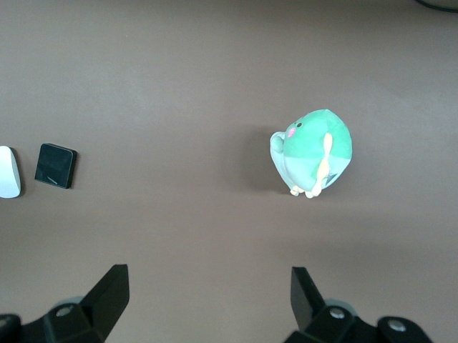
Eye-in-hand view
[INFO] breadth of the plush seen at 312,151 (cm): 11.1
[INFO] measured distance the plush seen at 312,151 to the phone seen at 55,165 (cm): 52.4
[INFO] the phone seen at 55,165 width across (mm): 77
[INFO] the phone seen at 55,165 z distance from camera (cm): 58.4
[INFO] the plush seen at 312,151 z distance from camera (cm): 40.0
